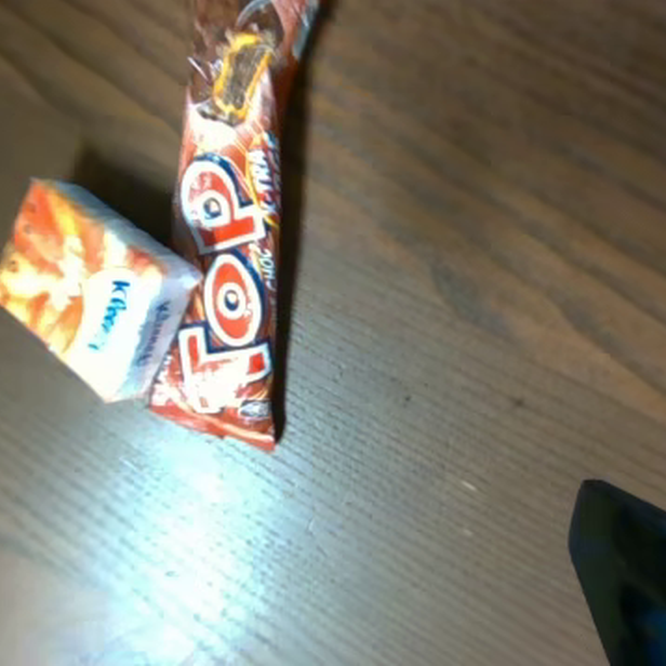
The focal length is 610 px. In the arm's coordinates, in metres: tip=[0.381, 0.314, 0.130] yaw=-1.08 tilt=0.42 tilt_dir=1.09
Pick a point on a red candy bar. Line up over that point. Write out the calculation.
Red candy bar: pixel (229, 257)
Going straight down, the gripper lands at: (338, 391)
Offset right in the image ≈ -0.035 m
Offset up in the image ≈ 0.049 m
Image right, in the arm's axes = (cos(yaw), sin(yaw)) = (cos(-1.08), sin(-1.08)) = (0.471, -0.882)
Image up, in the arm's axes = (-sin(yaw), cos(yaw)) = (0.882, 0.471)
Move = offset right × image right + offset up × image up = -0.035 × (0.471, -0.882) + 0.049 × (0.882, 0.471) = (0.027, 0.054) m
Goal = tip + move = (0.381, 0.314) + (0.027, 0.054) = (0.408, 0.368) m
Length of the move = √(0.027² + 0.054²) = 0.060 m
Already lined up (within 0.02 m)? 0.060 ≥ 0.02, so no
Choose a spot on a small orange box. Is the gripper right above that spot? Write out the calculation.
Small orange box: pixel (90, 291)
Going straight down, the gripper lands at: (338, 391)
Offset right in the image ≈ -0.081 m
Offset up in the image ≈ 0.038 m
Image right, in the arm's axes = (cos(yaw), sin(yaw)) = (cos(-1.08), sin(-1.08)) = (0.471, -0.882)
Image up, in the arm's axes = (-sin(yaw), cos(yaw)) = (0.882, 0.471)
Move = offset right × image right + offset up × image up = -0.081 × (0.471, -0.882) + 0.038 × (0.882, 0.471) = (-0.005, 0.089) m
Goal = tip + move = (0.381, 0.314) + (-0.005, 0.089) = (0.376, 0.403) m
Length of the move = √((-0.005)² + 0.089²) = 0.089 m
Lined up (within 0.02 m)? 0.089 ≥ 0.02, so no
